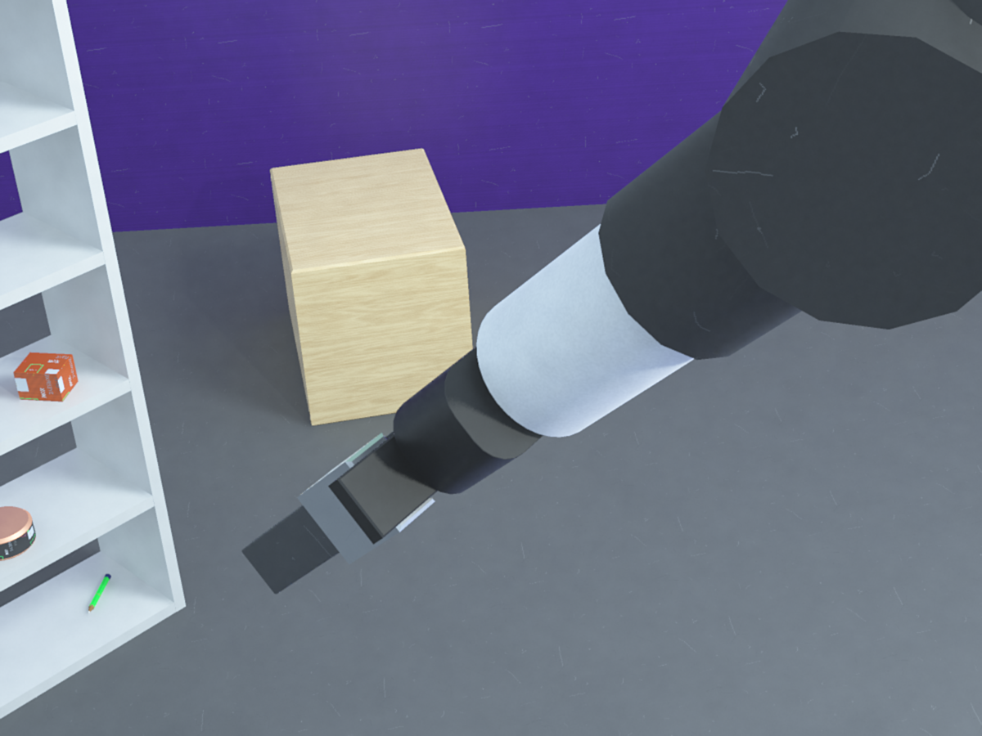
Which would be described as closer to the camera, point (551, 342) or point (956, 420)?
point (551, 342)

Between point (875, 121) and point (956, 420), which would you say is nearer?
point (875, 121)

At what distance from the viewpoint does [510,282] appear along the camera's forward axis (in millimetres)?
3208

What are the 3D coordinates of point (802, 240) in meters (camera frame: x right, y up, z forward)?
(0.062, 0.025, 0.322)

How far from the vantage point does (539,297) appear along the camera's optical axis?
40.3 cm

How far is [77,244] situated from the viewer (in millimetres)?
2101

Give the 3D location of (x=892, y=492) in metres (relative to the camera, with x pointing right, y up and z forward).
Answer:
(0.630, -0.196, 2.540)

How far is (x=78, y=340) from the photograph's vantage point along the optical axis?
224.3 centimetres

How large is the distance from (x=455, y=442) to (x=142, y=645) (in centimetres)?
200.8

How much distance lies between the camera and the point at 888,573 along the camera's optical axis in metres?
2.371

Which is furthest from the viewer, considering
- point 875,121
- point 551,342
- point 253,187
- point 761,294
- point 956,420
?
point 253,187

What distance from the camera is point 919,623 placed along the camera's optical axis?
2.274 meters

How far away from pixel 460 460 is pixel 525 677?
6.065ft

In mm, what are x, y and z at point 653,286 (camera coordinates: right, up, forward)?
(37, 18, 366)

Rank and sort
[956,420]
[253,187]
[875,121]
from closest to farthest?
[875,121] → [956,420] → [253,187]

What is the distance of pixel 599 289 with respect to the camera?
0.383 metres

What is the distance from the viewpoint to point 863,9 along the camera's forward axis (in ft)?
1.010

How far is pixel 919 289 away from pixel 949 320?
2.772 m

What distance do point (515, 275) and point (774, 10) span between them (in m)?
0.751

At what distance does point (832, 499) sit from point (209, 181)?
5.174 feet

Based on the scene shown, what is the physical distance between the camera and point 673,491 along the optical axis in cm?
257.5

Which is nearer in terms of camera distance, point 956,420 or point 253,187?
point 956,420

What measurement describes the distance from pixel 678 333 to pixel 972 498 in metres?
2.268
